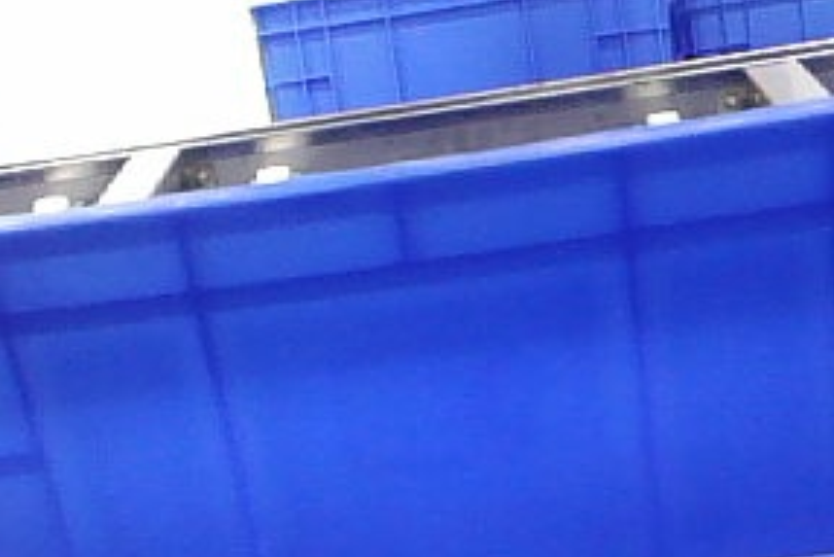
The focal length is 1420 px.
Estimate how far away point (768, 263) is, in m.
0.445
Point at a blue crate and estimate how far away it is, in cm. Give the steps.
Position in the image: (564, 18)
Endpoints: (264, 64), (667, 2)
Size in pixels = √((667 − 264)² + (64 − 2)²) = 408 px
True size ≈ 40.2 cm
Distance from the camera = focal length × true size ÷ size in pixels = 1420 × 40.2 ÷ 408 = 139.9 cm
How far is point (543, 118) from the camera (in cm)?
107.9
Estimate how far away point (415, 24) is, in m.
1.413
